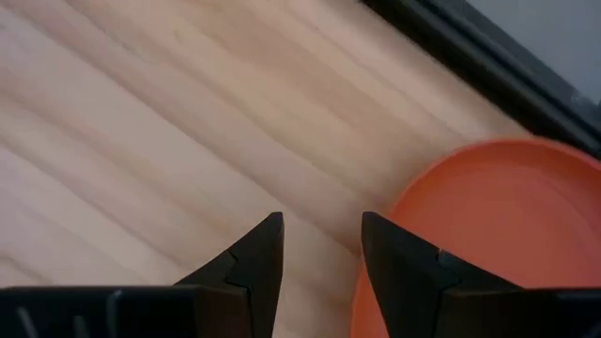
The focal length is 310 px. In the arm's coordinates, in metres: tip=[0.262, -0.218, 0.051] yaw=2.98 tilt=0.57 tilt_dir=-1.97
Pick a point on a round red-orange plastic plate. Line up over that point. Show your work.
Round red-orange plastic plate: pixel (501, 205)
Where the gripper would land: (300, 226)
Offset right in the image: about 0.124 m
Offset up in the image: about 0.013 m
Image right, in the arm's axes = (cos(yaw), sin(yaw)) = (cos(2.98), sin(2.98)) = (-0.987, 0.161)
Image up, in the arm's axes = (-sin(yaw), cos(yaw)) = (-0.161, -0.987)
Move = offset right * image right + offset up * image up = 0.124 * (-0.987, 0.161) + 0.013 * (-0.161, -0.987) = (-0.124, 0.007) m
Goal = tip + move = (0.262, -0.218) + (-0.124, 0.007) = (0.138, -0.211) m
Distance to move = sqrt((-0.124)^2 + 0.007^2) = 0.124 m
Lined up before the move (within 0.02 m)? 0.124 >= 0.02, so no
